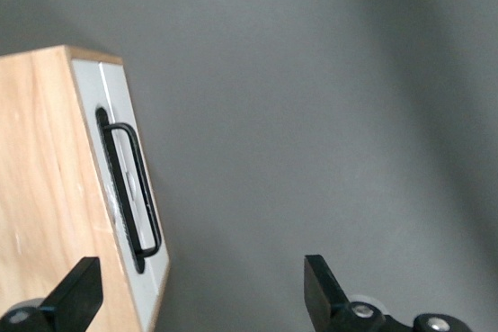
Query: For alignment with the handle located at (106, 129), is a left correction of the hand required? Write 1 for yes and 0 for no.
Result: 1
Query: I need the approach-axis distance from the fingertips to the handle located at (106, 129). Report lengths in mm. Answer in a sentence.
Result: The forward offset of the handle located at (106, 129) from the gripper's fingertips along the gripper's pointing direction is 230mm.
